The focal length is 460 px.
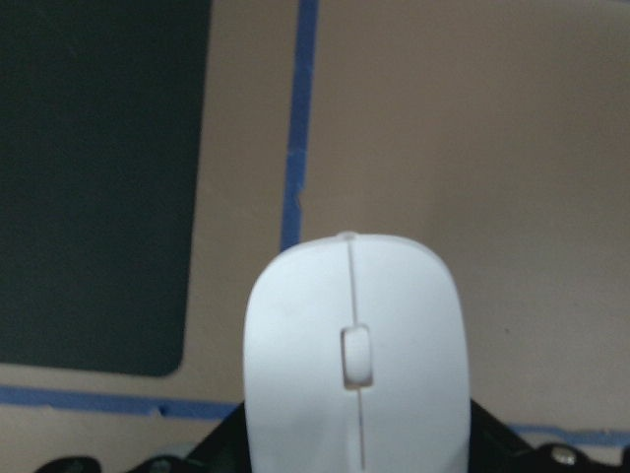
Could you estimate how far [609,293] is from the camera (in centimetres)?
25.2

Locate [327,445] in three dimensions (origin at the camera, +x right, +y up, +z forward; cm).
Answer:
(0.3, -5.6, 12.2)

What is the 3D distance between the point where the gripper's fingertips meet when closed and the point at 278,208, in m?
0.108

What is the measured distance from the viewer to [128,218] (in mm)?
228

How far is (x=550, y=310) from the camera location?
25.0 cm

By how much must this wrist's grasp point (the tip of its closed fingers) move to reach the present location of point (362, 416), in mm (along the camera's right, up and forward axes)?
(0, 10, -39)

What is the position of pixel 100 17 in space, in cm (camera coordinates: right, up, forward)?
(-10.4, 10.6, 22.0)

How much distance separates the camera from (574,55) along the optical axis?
9.50 inches

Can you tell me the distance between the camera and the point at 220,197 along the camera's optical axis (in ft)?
0.761

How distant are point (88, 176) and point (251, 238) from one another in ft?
0.279

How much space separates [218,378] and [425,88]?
18.5 cm

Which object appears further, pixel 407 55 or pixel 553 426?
pixel 553 426

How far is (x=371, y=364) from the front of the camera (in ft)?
0.396

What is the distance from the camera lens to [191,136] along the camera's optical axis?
22.8cm

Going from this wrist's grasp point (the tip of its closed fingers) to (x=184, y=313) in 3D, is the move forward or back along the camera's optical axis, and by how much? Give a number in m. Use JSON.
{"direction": "forward", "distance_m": 0.074}

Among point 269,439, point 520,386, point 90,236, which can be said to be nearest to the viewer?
point 269,439

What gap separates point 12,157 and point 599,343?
322 millimetres

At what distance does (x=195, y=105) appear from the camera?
227 millimetres

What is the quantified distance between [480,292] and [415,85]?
11.5 centimetres

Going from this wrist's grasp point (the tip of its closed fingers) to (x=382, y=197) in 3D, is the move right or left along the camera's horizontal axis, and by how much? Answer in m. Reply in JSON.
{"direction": "right", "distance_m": 0.022}

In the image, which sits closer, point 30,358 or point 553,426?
point 30,358

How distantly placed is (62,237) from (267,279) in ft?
0.508

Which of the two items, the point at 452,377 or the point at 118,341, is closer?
the point at 452,377

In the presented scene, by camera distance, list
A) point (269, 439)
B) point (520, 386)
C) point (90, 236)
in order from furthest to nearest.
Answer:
1. point (520, 386)
2. point (90, 236)
3. point (269, 439)

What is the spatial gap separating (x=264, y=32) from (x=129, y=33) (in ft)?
0.214

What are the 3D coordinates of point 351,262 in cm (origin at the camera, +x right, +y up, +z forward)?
(0.9, -0.7, 12.1)

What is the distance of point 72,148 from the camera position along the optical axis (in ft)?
0.731
